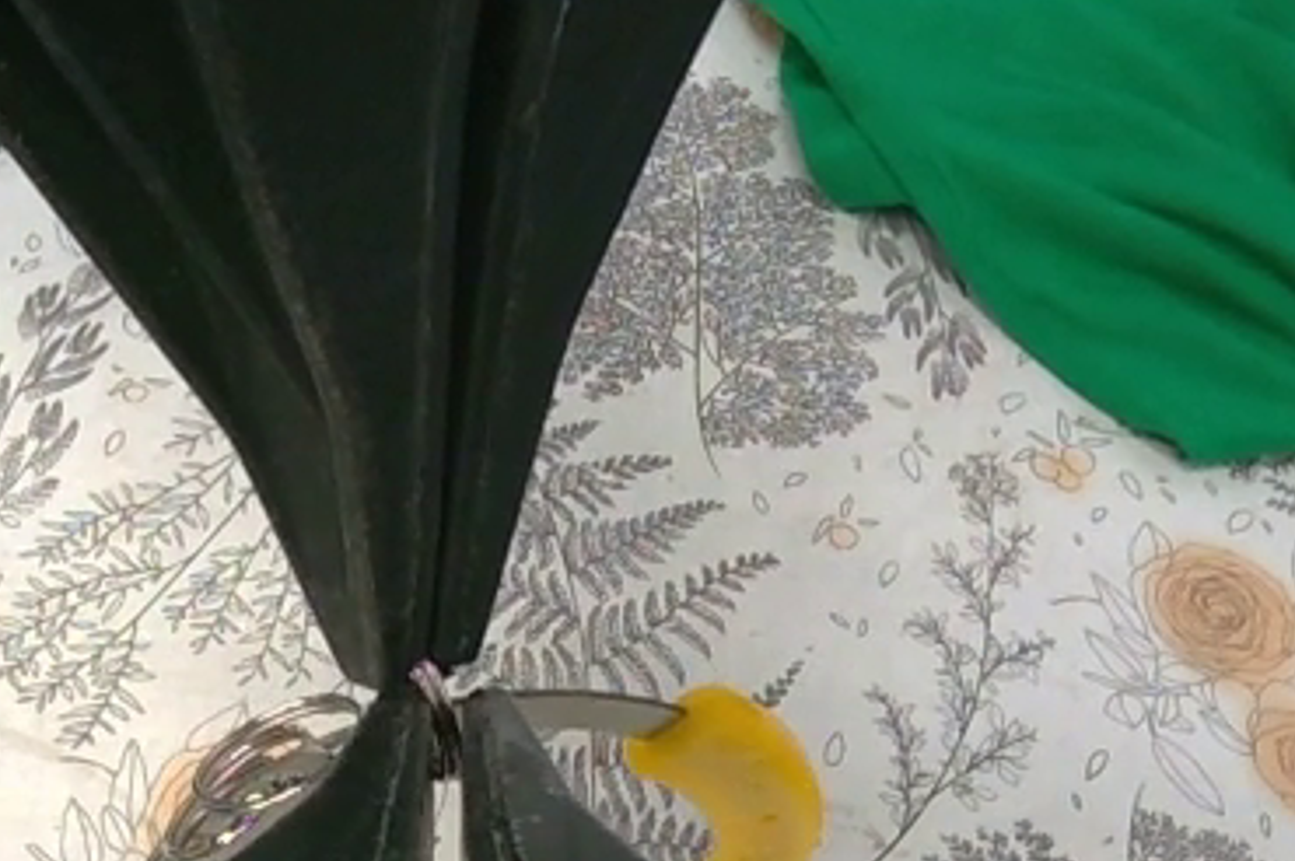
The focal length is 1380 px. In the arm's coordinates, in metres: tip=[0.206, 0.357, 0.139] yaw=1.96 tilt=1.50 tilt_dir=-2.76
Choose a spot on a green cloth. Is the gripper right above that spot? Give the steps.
Green cloth: at (1247, 183)
Going straight down, the gripper lands at: (447, 722)
Offset right in the image ≈ 0.217 m
Offset up in the image ≈ 0.217 m
Image right, in the arm's axes = (cos(yaw), sin(yaw)) = (cos(1.96), sin(1.96)) = (-0.379, 0.925)
Image up, in the arm's axes = (-sin(yaw), cos(yaw)) = (-0.925, -0.379)
Move = offset right × image right + offset up × image up = 0.217 × (-0.379, 0.925) + 0.217 × (-0.925, -0.379) = (-0.283, 0.118) m
Goal = tip + move = (0.206, 0.357) + (-0.283, 0.118) = (-0.077, 0.475) m
Distance to move = √((-0.283)² + 0.118²) = 0.307 m
Lined up (within 0.02 m)? 0.307 ≥ 0.02, so no
